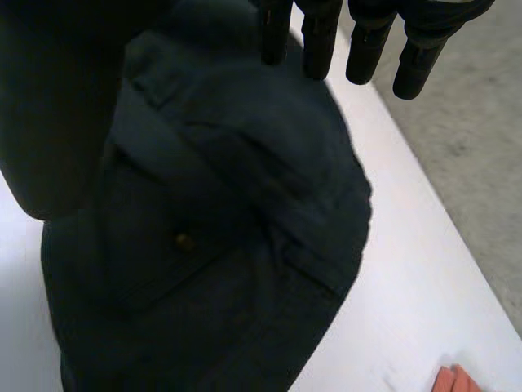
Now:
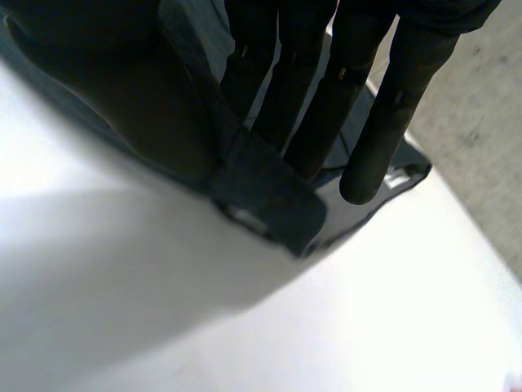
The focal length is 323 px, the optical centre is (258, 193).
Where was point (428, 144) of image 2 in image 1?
[420, 149]
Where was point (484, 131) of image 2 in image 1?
[469, 144]
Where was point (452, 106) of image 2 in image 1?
[443, 117]
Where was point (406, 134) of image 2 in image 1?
[401, 138]
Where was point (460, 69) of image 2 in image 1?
[454, 84]
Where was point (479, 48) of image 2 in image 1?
[472, 66]
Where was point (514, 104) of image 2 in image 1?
[497, 122]
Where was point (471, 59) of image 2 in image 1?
[464, 75]
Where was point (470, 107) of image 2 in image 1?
[459, 120]
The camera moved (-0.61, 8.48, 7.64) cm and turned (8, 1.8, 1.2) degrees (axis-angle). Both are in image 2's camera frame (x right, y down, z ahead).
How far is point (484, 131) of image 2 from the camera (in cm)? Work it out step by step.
Match in image 1: (469, 144)
Lens distortion: small
With the camera's turn undone = (469, 144) rotated by (-8, -1.8, -1.2) degrees = (452, 186)
Parallax in y = 186 - 131 = 55 px
Pixels from centre = 186 - 193 = -7 px
Depth = (focal length * move down - pixels from centre * move ahead) / parallax = (323 * 8.48 - (-7) * 7.64) / 55 = (2739.04 - (-53.48)) / 55 = 2792.52 / 55 = 50.8 cm
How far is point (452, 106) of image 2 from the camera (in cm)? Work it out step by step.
Match in image 1: (443, 117)
Lens distortion: small
With the camera's turn undone = (443, 117) rotated by (-8, -1.8, -1.2) degrees = (425, 161)
Parallax in y = 161 - 106 = 55 px
Pixels from centre = 161 - 193 = -32 px
Depth = (focal length * move down - pixels from centre * move ahead) / parallax = (323 * 8.48 - (-32) * 7.64) / 55 = (2739.04 - (-244.48)) / 55 = 2983.52 / 55 = 54.2 cm
